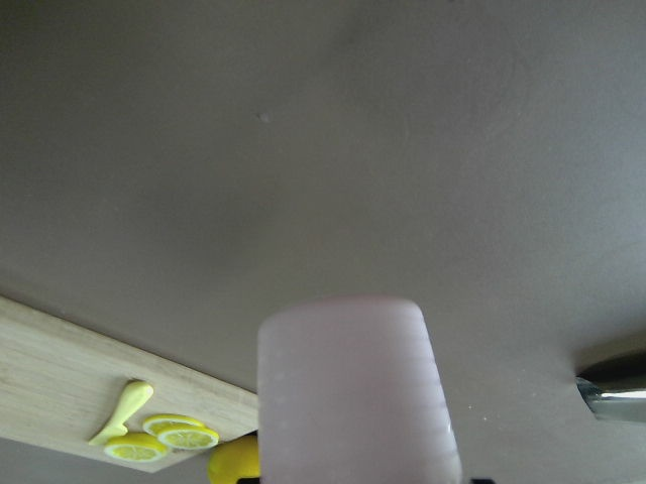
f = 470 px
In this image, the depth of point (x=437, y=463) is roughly 11 cm.
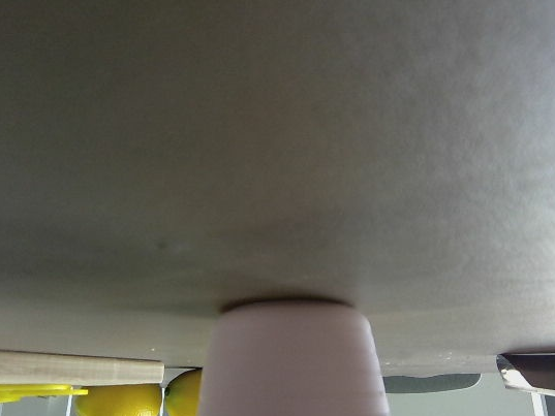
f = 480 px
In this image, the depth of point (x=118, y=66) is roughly 5 cm.
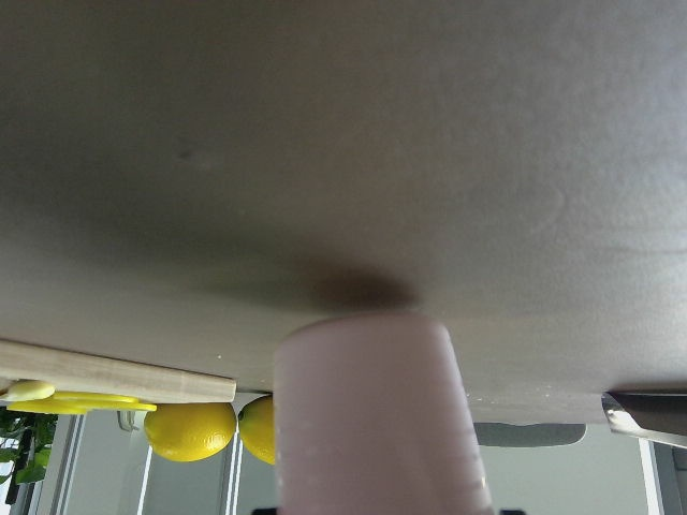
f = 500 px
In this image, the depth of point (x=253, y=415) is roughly 46 cm.
